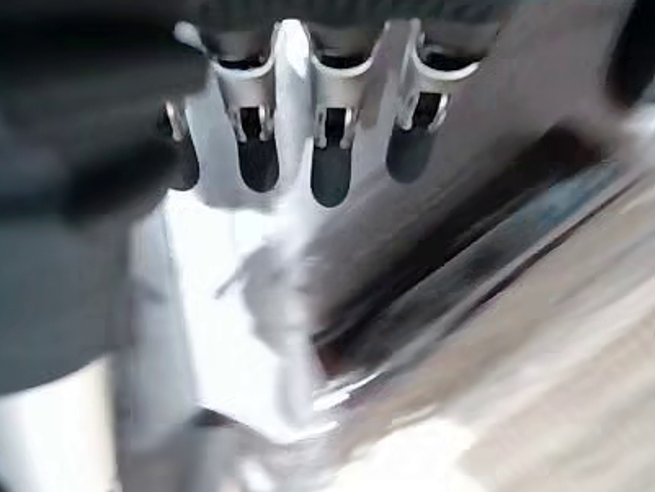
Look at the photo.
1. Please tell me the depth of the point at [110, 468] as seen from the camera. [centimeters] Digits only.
8.4
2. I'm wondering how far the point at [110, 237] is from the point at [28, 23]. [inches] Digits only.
1.0
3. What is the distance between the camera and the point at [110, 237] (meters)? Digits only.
0.063
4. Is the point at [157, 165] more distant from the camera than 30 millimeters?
Yes.
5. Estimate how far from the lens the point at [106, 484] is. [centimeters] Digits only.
8.4
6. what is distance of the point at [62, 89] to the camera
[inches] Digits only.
2.0
